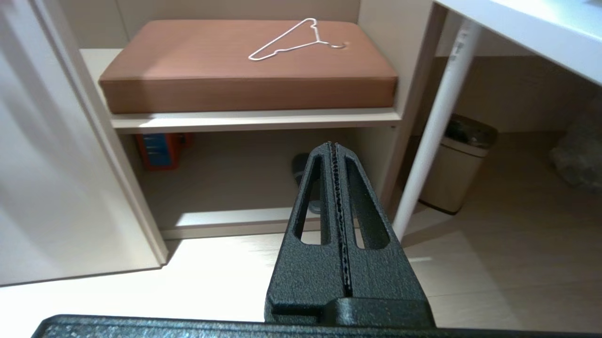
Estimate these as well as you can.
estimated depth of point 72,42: 50.5 centimeters.
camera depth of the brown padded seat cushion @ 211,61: 72.8 centimeters.
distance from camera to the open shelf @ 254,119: 72.2 centimeters.
